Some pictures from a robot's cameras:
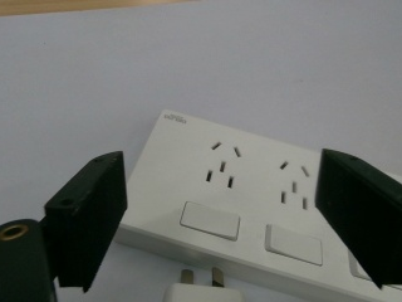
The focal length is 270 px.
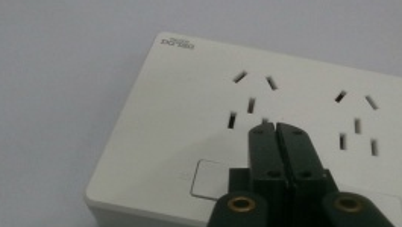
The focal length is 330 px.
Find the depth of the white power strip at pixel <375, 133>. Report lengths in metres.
0.124 m
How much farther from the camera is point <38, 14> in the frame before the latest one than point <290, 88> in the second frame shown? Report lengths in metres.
0.136 m
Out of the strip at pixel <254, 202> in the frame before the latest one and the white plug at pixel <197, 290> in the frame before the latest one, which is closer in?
The white plug
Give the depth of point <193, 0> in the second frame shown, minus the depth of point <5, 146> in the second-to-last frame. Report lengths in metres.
0.040 m
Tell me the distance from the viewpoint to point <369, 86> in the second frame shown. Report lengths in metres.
0.139 m
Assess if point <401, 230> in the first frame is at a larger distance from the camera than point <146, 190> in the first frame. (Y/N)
N
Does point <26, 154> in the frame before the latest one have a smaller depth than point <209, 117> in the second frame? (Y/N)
N
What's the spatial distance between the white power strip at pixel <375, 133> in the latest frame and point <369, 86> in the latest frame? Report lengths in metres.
0.026 m
